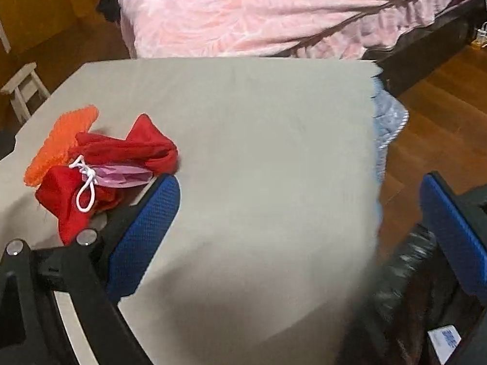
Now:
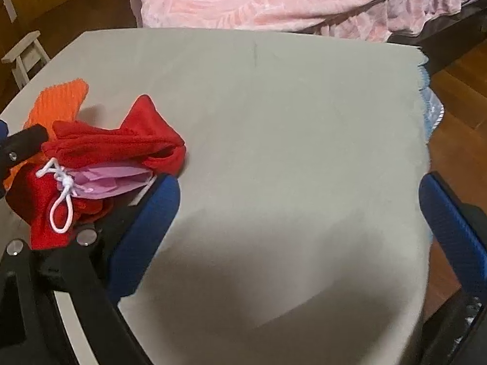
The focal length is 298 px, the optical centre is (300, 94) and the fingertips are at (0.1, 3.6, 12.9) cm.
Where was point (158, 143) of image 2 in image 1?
[157, 147]
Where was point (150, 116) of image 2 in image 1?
[149, 129]
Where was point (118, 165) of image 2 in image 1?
[125, 165]
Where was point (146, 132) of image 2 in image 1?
[147, 140]
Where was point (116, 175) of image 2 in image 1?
[125, 172]
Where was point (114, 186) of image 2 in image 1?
[124, 180]
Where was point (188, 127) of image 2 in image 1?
[179, 137]
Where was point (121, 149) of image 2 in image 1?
[128, 151]
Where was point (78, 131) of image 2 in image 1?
[93, 139]
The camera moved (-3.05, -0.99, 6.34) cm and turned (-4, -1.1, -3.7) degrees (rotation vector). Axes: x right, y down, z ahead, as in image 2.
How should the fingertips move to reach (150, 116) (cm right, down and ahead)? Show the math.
In image 1: (149, 129)
Lens distortion: too large to triangulate
Estimated depth ~ 21.4 cm
Right of the camera ~ -11.8 cm
Down from the camera ~ 1.8 cm
From the fingertips = (right, down, depth) - fingertips = (-11.8, 1.8, 21.4) - (0.1, 3.6, 12.9) = (-11.9, -1.8, 8.5) cm
Between the fingers? no
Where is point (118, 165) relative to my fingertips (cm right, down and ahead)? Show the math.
In image 1: (125, 165)
Lens distortion: significant, but it mostly cancels in the depth
With the camera's turn undone = (125, 165) rotated by (4, 1.1, 3.7) degrees = (131, 132)
Parallax in y = 132 - 165 = -33 px
Pixels from centre = 132 - 94 = 38 px
Depth = (focal length * move down - pixels from centre * move ahead) / parallax = (298 * (-0.99) - 38 * 6.34) / (-33) = (-295.02 - 240.92) / (-33) = -535.94 / (-33) = 16.2 cm
Right of the camera ~ -11.7 cm
Down from the camera ~ 4.5 cm
From the fingertips = (right, down, depth) - fingertips = (-11.7, 4.5, 16.2) - (0.1, 3.6, 12.9) = (-11.8, 0.9, 3.3) cm
Between the fingers? no
